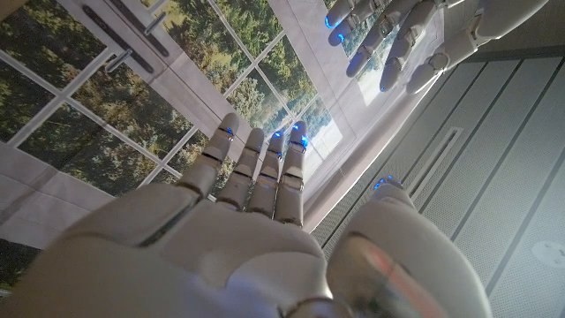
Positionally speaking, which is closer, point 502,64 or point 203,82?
point 203,82

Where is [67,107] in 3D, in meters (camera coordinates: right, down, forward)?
(-0.408, -0.101, 0.369)

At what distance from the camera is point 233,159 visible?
56.7 cm

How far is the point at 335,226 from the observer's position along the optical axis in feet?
4.794

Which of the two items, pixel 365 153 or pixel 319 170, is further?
pixel 365 153

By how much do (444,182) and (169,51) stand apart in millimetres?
1567

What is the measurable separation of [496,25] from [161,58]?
0.513 m

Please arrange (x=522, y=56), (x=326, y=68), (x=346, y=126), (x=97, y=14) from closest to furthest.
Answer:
1. (x=97, y=14)
2. (x=326, y=68)
3. (x=346, y=126)
4. (x=522, y=56)

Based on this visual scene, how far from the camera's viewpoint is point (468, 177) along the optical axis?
1228mm

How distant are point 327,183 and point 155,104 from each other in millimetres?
596

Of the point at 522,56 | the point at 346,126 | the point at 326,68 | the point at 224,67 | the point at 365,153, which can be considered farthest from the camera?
the point at 522,56

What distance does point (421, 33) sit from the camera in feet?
0.669

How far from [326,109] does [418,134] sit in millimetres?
1258

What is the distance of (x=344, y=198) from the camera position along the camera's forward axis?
1534 millimetres

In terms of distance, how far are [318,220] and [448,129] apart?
1.337 m

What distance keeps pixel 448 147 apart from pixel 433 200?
0.400m

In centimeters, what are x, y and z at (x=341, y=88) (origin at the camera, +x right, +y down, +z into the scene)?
(18.8, -24.5, 67.8)

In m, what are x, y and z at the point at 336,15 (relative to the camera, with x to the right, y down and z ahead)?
(0.052, -0.143, 0.204)

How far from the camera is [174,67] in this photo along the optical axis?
0.429m

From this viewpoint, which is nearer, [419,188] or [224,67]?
[224,67]

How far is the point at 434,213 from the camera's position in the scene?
1219mm

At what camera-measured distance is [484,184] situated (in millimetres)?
1171

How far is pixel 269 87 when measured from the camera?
553mm
